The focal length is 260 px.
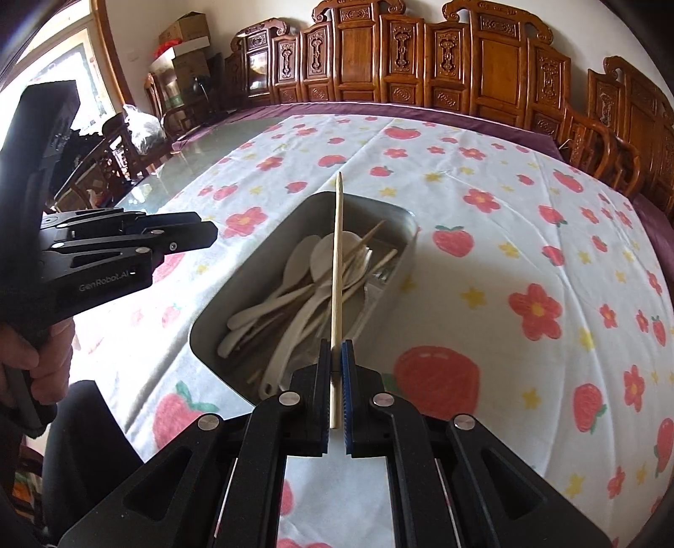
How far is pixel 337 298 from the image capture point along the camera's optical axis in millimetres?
139

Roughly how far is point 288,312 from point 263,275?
4.4 cm

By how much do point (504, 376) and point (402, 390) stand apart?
9.1 centimetres

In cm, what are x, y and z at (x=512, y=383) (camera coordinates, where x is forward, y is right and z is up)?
(17.0, 15.0, -8.4)

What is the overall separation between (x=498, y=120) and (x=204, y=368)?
1.321m

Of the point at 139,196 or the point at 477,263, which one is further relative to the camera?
the point at 139,196

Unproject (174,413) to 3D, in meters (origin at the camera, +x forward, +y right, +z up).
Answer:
(0.191, -0.154, -0.123)

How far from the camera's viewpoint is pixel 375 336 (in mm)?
213

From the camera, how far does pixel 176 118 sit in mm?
1203

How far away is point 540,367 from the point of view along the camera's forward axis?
6.71 inches

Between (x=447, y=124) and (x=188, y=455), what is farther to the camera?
(x=447, y=124)

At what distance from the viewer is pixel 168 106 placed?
122.2 cm

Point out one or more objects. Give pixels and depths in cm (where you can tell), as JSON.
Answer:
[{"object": "flowered tablecloth", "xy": [527, 236], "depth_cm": 26.2}, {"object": "metal tray", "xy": [270, 253], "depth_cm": 24.3}, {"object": "light chopstick", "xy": [337, 270]}]

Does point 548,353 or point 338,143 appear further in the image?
point 338,143

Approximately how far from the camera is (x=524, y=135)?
71.4 cm

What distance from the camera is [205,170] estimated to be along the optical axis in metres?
0.515

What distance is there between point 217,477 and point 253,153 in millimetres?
603

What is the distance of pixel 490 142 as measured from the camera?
43.9cm
